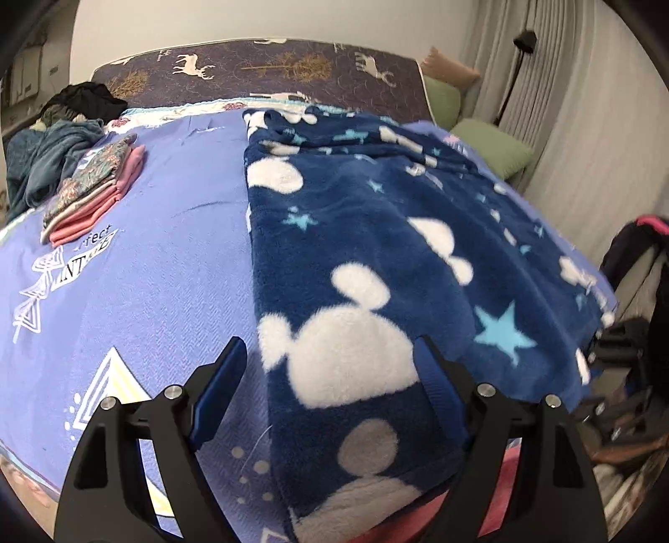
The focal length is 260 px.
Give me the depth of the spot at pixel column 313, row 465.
About 3.0 inches
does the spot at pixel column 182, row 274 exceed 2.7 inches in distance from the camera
Yes
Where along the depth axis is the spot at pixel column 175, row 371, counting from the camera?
About 4.1 inches
